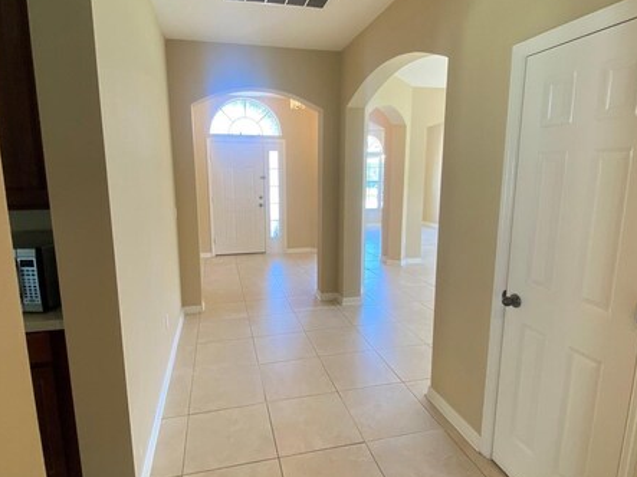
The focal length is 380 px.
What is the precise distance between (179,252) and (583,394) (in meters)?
3.48

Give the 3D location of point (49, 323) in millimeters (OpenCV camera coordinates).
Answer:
(-1151, 363, 1593)

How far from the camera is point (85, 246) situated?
1.46 metres

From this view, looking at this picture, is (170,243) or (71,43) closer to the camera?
(71,43)

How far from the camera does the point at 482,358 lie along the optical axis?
2.08 meters

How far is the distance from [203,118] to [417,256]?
4.21m

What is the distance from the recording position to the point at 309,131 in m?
6.58

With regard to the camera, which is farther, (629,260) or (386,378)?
(386,378)

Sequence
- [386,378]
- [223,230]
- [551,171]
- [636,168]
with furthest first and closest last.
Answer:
1. [223,230]
2. [386,378]
3. [551,171]
4. [636,168]

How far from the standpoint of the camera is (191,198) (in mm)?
3881

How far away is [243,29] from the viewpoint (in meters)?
3.24

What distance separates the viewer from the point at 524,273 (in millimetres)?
1780

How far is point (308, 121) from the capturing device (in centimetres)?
652

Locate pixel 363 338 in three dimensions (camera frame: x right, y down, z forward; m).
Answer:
(0.40, 0.91, 3.52)

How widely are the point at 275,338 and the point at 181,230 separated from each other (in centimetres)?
148

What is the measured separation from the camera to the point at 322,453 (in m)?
2.10

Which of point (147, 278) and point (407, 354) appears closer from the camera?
point (147, 278)

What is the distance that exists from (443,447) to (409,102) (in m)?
4.95

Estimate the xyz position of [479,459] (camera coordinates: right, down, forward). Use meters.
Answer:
(0.85, 1.17, 2.08)

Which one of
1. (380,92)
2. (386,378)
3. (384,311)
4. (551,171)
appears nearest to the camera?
(551,171)

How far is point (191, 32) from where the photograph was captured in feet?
10.9

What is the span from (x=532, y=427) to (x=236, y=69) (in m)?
3.61

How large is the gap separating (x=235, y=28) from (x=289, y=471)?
130 inches
